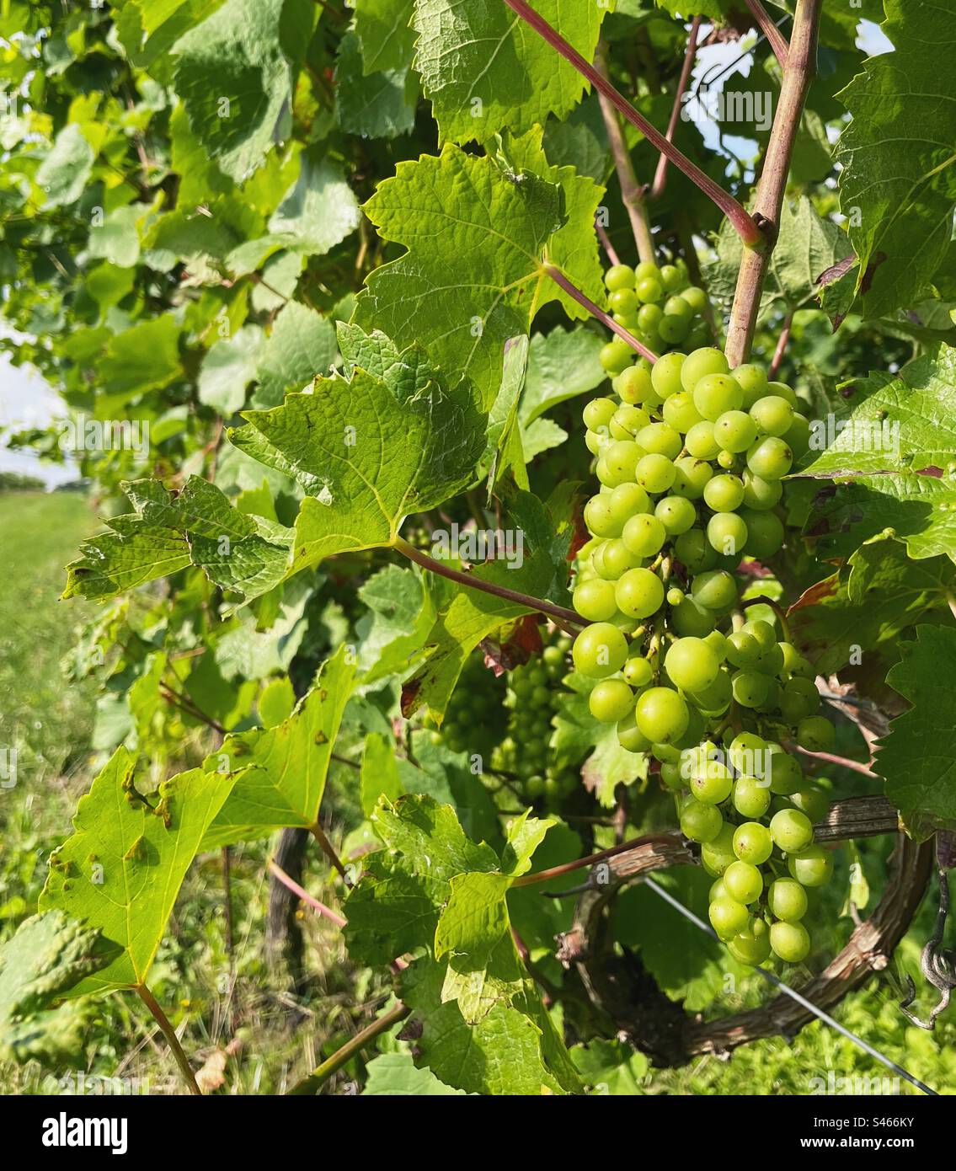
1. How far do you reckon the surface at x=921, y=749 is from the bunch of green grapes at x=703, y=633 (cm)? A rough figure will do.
8 cm
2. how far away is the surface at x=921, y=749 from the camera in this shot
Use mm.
361 mm
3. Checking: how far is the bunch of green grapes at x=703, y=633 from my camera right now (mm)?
350 mm
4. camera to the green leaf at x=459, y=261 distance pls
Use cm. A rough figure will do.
40 cm
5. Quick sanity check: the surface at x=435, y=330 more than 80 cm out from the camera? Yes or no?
no
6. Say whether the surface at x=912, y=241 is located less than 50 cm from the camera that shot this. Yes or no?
yes
